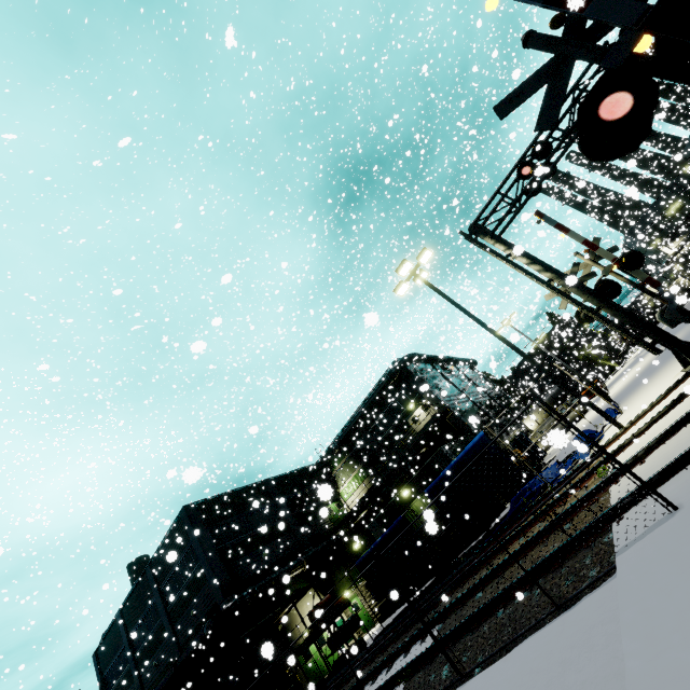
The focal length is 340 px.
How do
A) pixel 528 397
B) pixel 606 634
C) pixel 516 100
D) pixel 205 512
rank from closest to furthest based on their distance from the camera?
pixel 606 634 → pixel 516 100 → pixel 205 512 → pixel 528 397

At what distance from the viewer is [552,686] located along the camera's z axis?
3.83m

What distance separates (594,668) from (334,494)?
37.2 meters

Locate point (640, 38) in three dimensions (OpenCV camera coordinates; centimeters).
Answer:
(334, -347, 390)

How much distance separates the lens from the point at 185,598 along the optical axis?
2678 centimetres

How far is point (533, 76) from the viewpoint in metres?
4.82

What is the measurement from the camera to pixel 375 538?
26.1 meters

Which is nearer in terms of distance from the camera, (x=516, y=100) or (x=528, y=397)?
(x=516, y=100)

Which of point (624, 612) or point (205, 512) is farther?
point (205, 512)

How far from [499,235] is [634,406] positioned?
833cm

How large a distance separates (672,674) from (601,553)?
3158 millimetres

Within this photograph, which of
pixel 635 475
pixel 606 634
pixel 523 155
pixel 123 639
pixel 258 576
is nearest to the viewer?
pixel 606 634

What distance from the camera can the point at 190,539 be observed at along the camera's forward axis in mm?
26578

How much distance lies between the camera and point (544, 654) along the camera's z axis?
4262 millimetres

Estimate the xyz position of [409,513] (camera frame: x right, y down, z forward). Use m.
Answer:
(4.63, 12.17, 24.89)

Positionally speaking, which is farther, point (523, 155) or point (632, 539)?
point (523, 155)

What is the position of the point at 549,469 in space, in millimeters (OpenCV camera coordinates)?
(8559, 5217, 14453)

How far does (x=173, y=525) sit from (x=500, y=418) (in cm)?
3352

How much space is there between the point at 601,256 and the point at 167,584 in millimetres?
37259

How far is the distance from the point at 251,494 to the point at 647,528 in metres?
32.5

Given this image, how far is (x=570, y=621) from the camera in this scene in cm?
441

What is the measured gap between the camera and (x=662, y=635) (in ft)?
9.06

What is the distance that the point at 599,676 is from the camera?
347 cm
